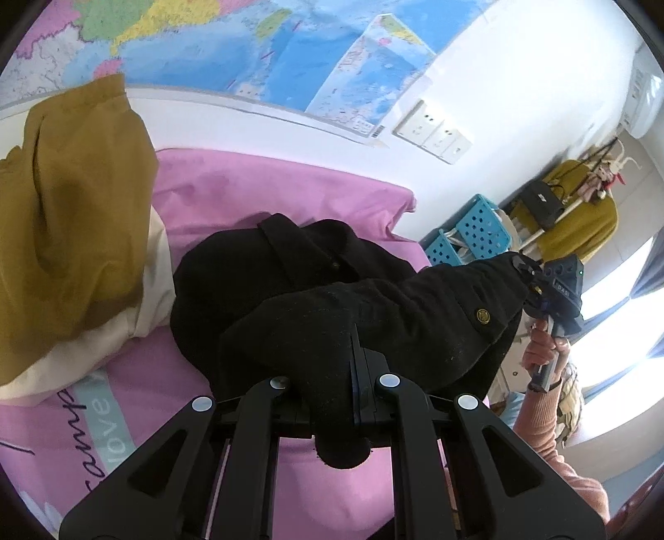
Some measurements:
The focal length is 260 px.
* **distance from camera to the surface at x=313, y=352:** 95 mm
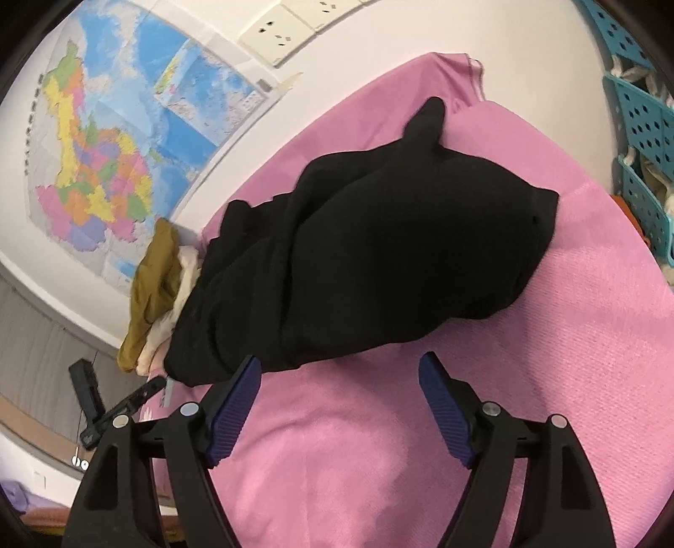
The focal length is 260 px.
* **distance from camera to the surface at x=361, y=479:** 121 mm
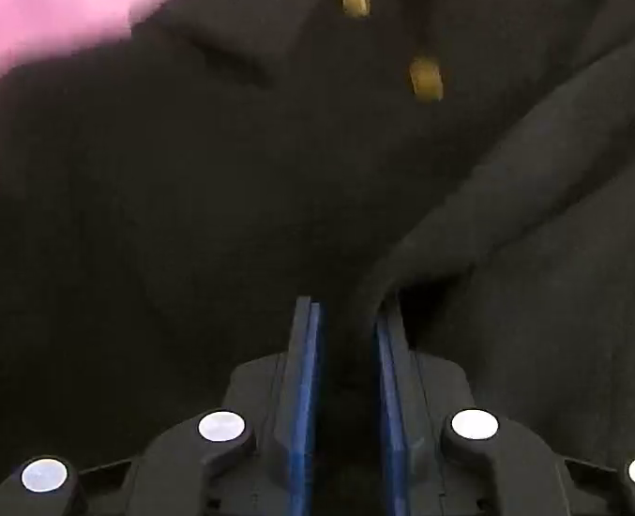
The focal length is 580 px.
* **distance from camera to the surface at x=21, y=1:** 283 mm
